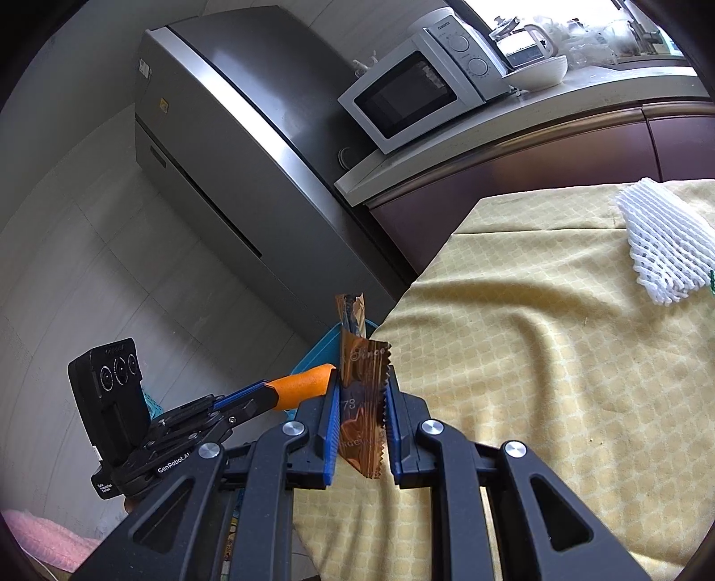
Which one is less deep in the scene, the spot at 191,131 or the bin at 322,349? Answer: bin at 322,349
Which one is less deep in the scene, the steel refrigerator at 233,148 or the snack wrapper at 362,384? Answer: snack wrapper
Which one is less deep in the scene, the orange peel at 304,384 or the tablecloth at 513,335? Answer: tablecloth
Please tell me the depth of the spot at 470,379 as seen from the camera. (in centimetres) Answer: 17.7
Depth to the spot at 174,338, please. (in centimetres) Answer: 120.6
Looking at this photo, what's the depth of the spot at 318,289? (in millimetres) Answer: 1015
